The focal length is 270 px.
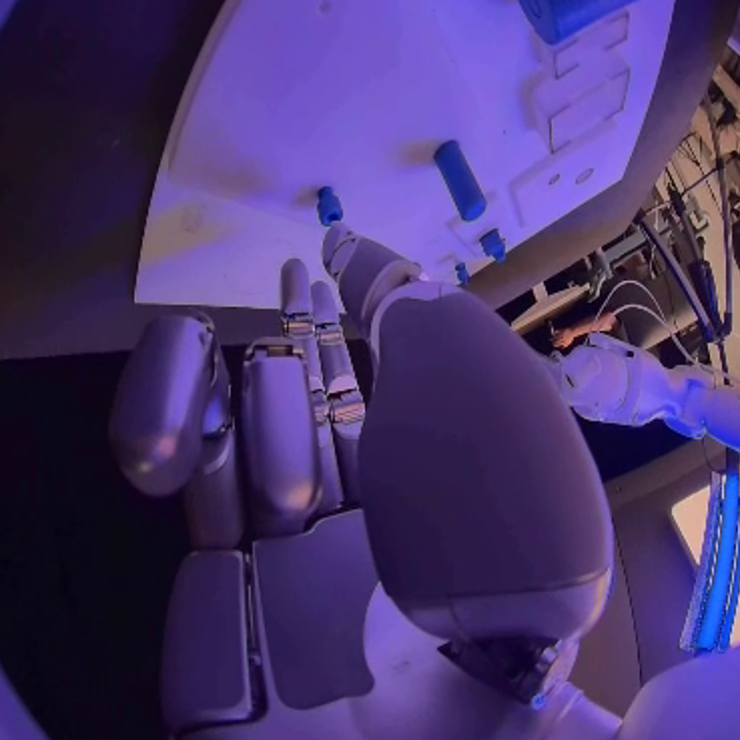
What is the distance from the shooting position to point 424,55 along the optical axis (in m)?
0.087

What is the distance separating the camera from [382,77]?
94 mm

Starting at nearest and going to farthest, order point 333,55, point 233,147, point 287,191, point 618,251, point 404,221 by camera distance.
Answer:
point 333,55 < point 233,147 < point 287,191 < point 404,221 < point 618,251

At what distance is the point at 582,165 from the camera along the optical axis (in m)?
0.182

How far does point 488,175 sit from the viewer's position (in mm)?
179

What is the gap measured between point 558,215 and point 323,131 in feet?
1.070

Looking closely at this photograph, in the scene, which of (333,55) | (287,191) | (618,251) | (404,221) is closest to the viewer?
(333,55)

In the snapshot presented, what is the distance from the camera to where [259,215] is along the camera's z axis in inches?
5.77

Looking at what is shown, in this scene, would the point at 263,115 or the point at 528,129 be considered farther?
the point at 528,129

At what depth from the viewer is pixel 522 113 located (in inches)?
5.00

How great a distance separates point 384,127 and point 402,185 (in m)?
0.050

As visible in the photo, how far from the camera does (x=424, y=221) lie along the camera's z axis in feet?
0.714

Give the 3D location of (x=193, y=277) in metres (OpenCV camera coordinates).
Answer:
(-0.128, -0.051, 0.168)

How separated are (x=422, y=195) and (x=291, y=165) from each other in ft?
0.340

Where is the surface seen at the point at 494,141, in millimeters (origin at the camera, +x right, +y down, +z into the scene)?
(85, -127, 147)

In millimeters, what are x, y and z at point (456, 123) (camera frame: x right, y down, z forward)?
(49, -116, 128)

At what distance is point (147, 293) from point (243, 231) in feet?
0.282

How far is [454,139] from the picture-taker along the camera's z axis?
0.456 feet

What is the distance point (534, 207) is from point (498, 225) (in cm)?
4.7

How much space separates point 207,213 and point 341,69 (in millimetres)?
95

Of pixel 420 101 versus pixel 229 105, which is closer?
pixel 229 105

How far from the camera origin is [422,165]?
0.505ft

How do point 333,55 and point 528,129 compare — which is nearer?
point 333,55
